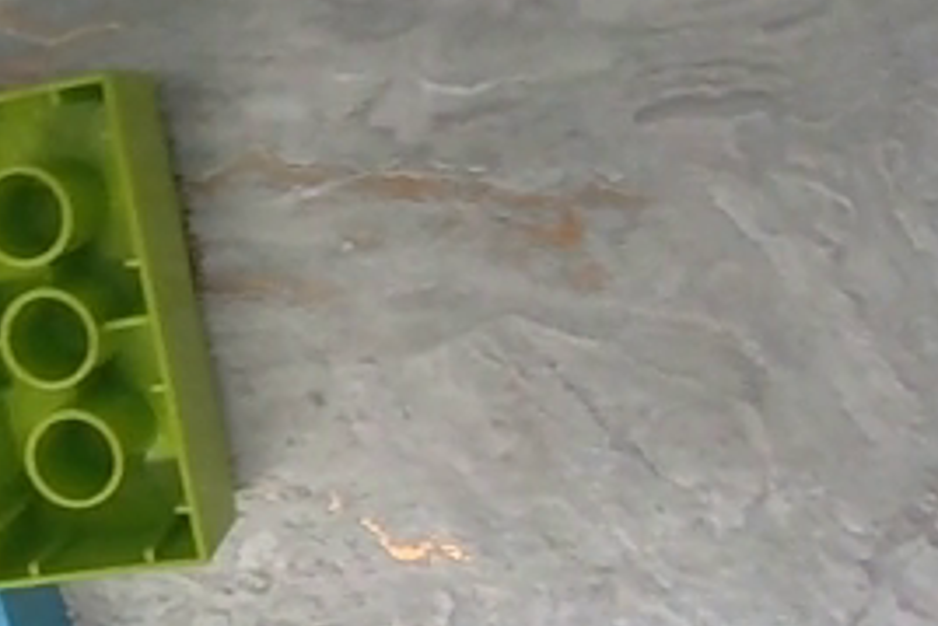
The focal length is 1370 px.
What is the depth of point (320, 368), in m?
0.192
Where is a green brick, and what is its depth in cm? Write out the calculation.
Position in the image: (57, 323)
Edges: (16, 92), (114, 571)
Span in pixels = √((114 - 16)² + (571 - 92)²) = 489 px
Actual span ≈ 6.3 cm
Depth = focal length × actual span / span in pixels = 1370 × 6.3 / 489 = 17.7 cm
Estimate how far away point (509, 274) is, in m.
0.185
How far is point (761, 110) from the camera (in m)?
0.175
